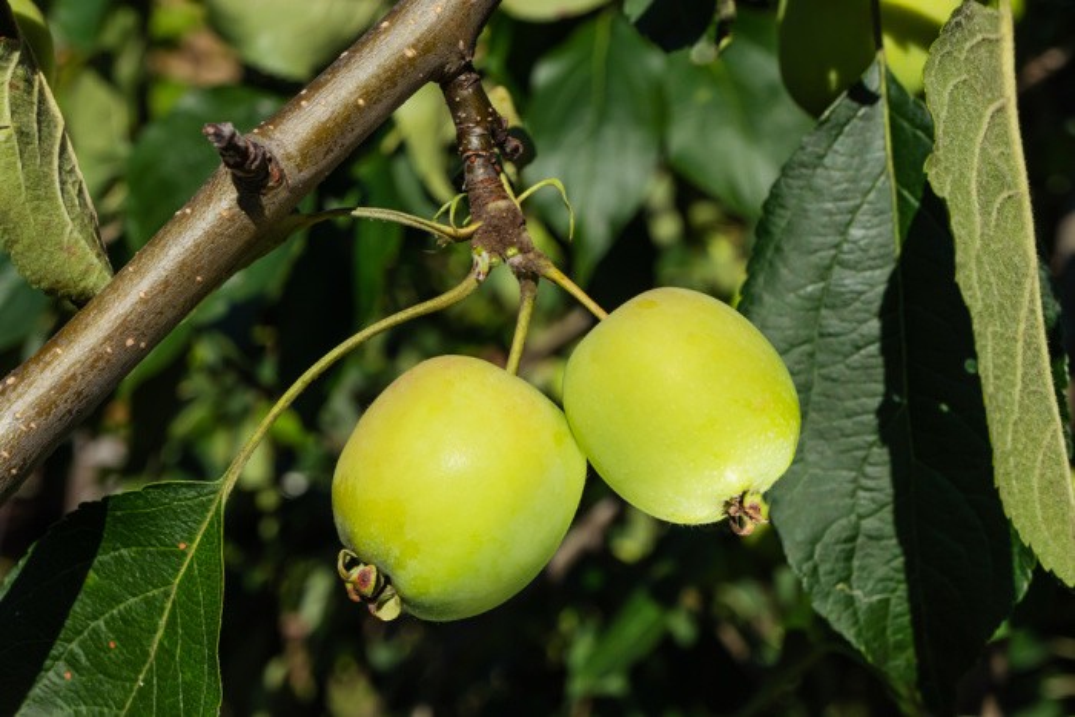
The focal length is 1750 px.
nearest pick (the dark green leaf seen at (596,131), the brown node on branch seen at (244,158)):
The brown node on branch
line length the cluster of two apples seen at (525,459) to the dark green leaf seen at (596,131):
17.2 centimetres
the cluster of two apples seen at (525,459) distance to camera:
27.6 centimetres
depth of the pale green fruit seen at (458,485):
27.2 centimetres
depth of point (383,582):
28.6 centimetres
